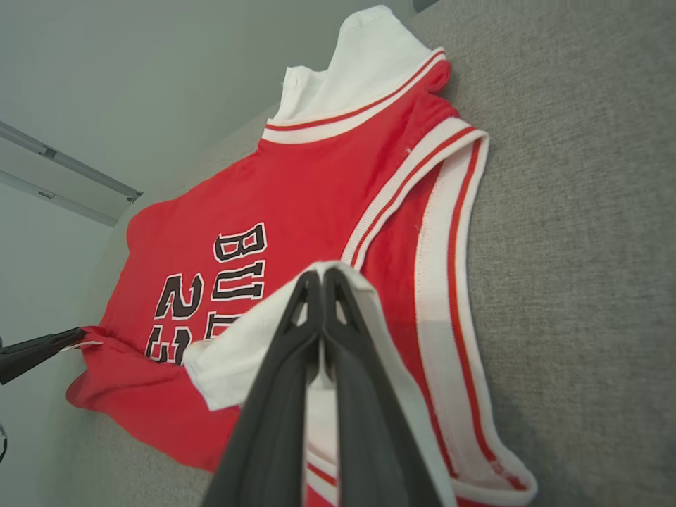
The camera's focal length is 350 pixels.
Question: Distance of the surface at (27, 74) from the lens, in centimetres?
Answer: 57.1 cm

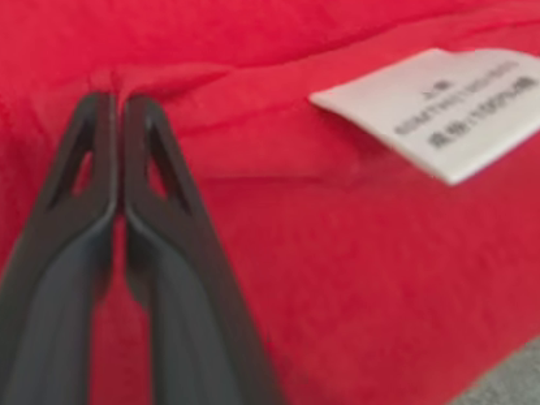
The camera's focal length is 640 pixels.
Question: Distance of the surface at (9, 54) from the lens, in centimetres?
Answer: 12.1 cm

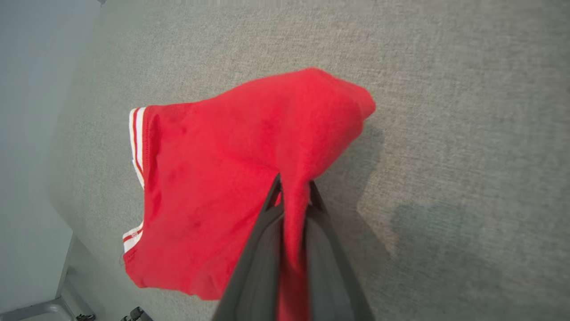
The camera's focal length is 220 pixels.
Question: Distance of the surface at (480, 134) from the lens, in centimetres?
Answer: 11.6 cm

